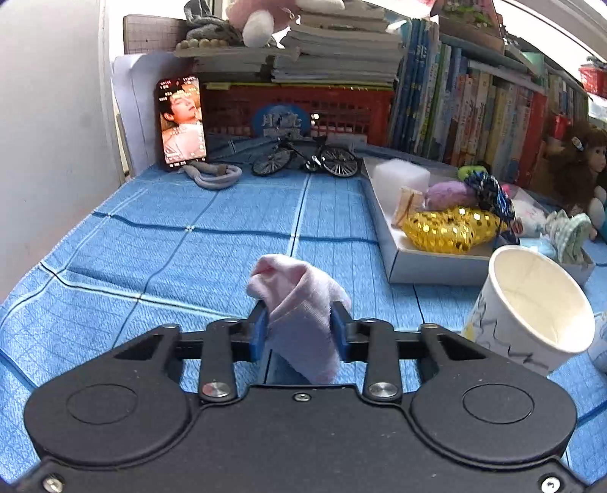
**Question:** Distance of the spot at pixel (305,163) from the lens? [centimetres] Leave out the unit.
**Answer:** 43.5

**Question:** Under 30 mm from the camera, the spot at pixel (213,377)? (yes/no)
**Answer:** no

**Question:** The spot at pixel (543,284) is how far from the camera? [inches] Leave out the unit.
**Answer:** 4.9

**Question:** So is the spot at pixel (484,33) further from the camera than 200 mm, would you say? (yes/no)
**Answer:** yes

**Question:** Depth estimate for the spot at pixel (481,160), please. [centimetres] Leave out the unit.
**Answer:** 52.0

